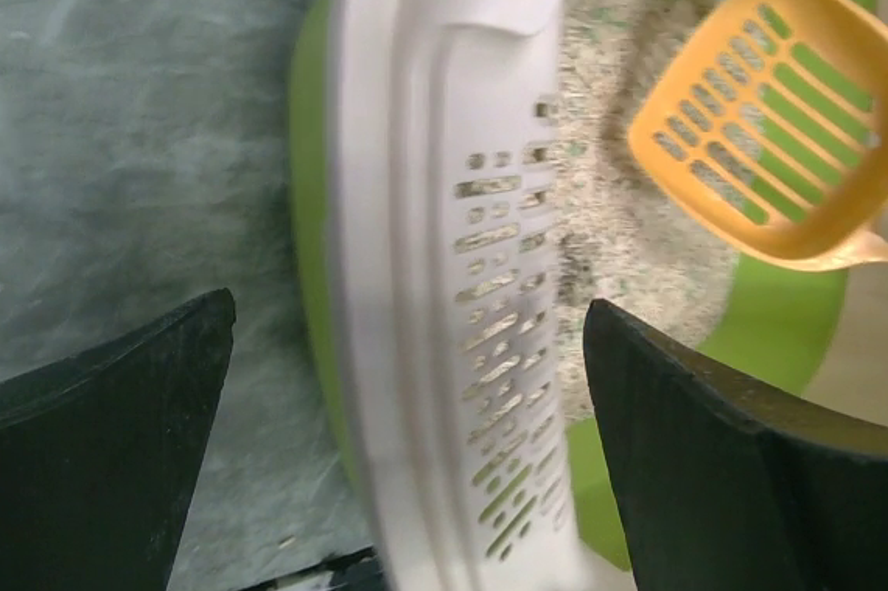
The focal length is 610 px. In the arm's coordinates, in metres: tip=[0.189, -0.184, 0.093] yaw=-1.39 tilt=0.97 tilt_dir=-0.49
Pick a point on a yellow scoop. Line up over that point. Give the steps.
Yellow scoop: at (784, 126)
Going straight down, the gripper lands at: (407, 307)
Gap right in the picture ≈ 0.212 m
Gap up in the picture ≈ 0.046 m
Picture right, in the arm's axes = (cos(yaw), sin(yaw)) = (cos(-1.39), sin(-1.39)) = (0.180, -0.984)
Picture up, in the arm's axes = (-sin(yaw), cos(yaw)) = (0.984, 0.180)
Move = gap right * picture right + gap up * picture up = 0.212 * (0.180, -0.984) + 0.046 * (0.984, 0.180) = (0.083, -0.200) m
Target = tip + move = (0.189, -0.184) + (0.083, -0.200) = (0.272, -0.384) m
Length of the move = sqrt(0.083^2 + (-0.200)^2) = 0.217 m
Lined up before the move (within 0.02 m)? 0.217 >= 0.02, so no
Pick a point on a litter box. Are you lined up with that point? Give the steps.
Litter box: at (425, 69)
Going straight down, the gripper lands at: (407, 307)
Gap right in the picture ≈ -0.002 m
Gap up in the picture ≈ 0.055 m
Picture right, in the arm's axes = (cos(yaw), sin(yaw)) = (cos(-1.39), sin(-1.39)) = (0.180, -0.984)
Picture up, in the arm's axes = (-sin(yaw), cos(yaw)) = (0.984, 0.180)
Move = gap right * picture right + gap up * picture up = -0.002 * (0.180, -0.984) + 0.055 * (0.984, 0.180) = (0.054, 0.012) m
Target = tip + move = (0.189, -0.184) + (0.054, 0.012) = (0.243, -0.172) m
Length of the move = sqrt(0.054^2 + 0.012^2) = 0.055 m
Lined up (within 0.02 m)? 0.055 >= 0.02, so no
